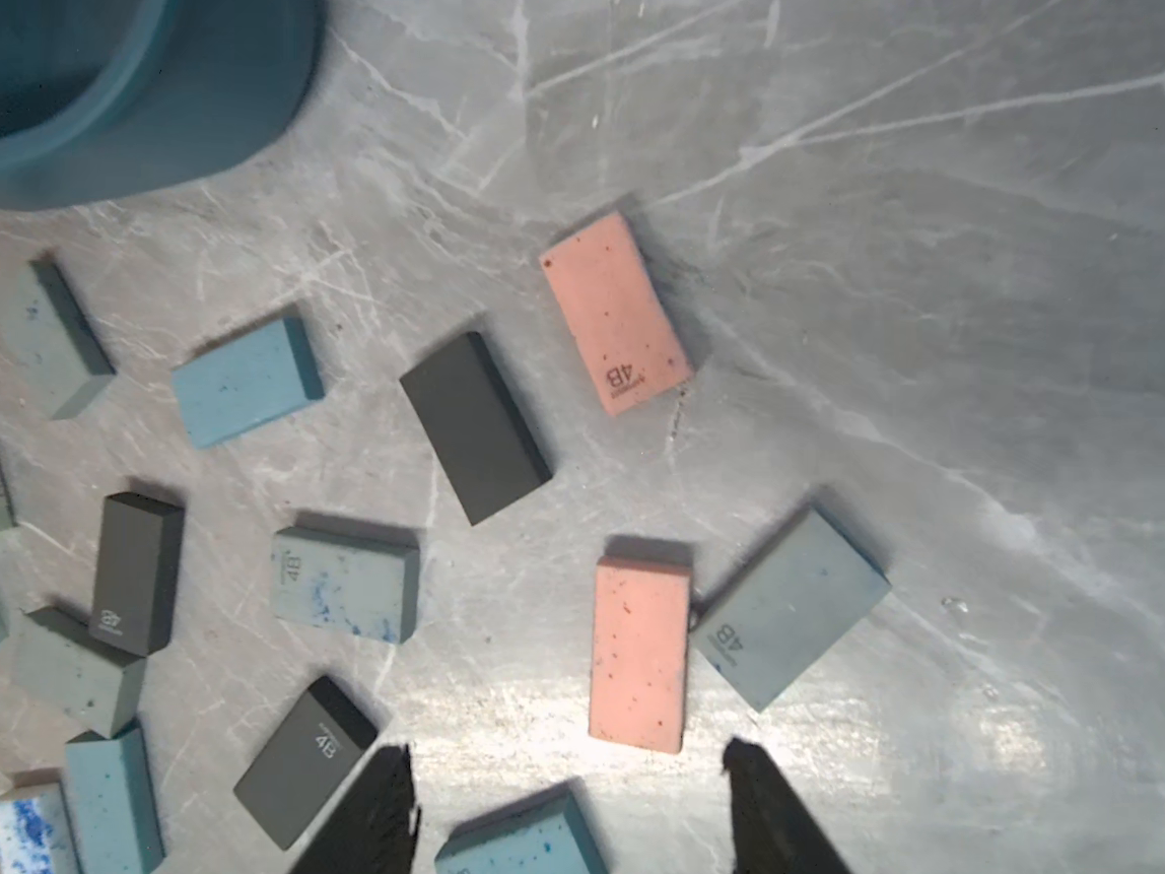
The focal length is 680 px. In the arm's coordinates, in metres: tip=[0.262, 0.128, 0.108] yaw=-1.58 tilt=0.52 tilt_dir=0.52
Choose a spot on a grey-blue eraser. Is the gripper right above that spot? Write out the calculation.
Grey-blue eraser: pixel (811, 589)
Where the gripper would land: (666, 599)
Error right in the image ~ 0.036 m
Error up in the image ~ 0.005 m
Image right, in the arm's axes = (cos(yaw), sin(yaw)) = (cos(-1.58), sin(-1.58)) = (-0.009, -1.000)
Image up, in the arm's axes = (-sin(yaw), cos(yaw)) = (1.000, -0.009)
Move = error right * image right + error up * image up = 0.036 * (-0.009, -1.000) + 0.005 * (1.000, -0.009) = (0.005, -0.036) m
Goal = tip + move = (0.262, 0.128) + (0.005, -0.036) = (0.267, 0.092) m
Distance to move = sqrt(0.005**2 + (-0.036)**2) = 0.036 m
Lined up (within 0.02 m)? 0.036 >= 0.02, so no
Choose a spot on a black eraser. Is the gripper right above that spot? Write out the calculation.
Black eraser: pixel (493, 466)
Where the gripper would land: (666, 599)
Error right in the image ~ -0.047 m
Error up in the image ~ 0.031 m
Image right, in the arm's axes = (cos(yaw), sin(yaw)) = (cos(-1.58), sin(-1.58)) = (-0.009, -1.000)
Image up, in the arm's axes = (-sin(yaw), cos(yaw)) = (1.000, -0.009)
Move = error right * image right + error up * image up = -0.047 * (-0.009, -1.000) + 0.031 * (1.000, -0.009) = (0.031, 0.047) m
Goal = tip + move = (0.262, 0.128) + (0.031, 0.047) = (0.293, 0.175) m
Distance to move = sqrt(0.031**2 + 0.047**2) = 0.056 m
Lined up (within 0.02 m)? 0.056 >= 0.02, so no
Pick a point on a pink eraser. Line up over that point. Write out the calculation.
Pink eraser: pixel (615, 318)
Where the gripper would land: (666, 599)
Error right in the image ~ -0.013 m
Error up in the image ~ 0.067 m
Image right, in the arm's axes = (cos(yaw), sin(yaw)) = (cos(-1.58), sin(-1.58)) = (-0.009, -1.000)
Image up, in the arm's axes = (-sin(yaw), cos(yaw)) = (1.000, -0.009)
Move = error right * image right + error up * image up = -0.013 * (-0.009, -1.000) + 0.067 * (1.000, -0.009) = (0.067, 0.012) m
Goal = tip + move = (0.262, 0.128) + (0.067, 0.012) = (0.329, 0.140) m
Distance to move = sqrt(0.067**2 + 0.012**2) = 0.068 m
Lined up already (within 0.02 m)? 0.068 >= 0.02, so no
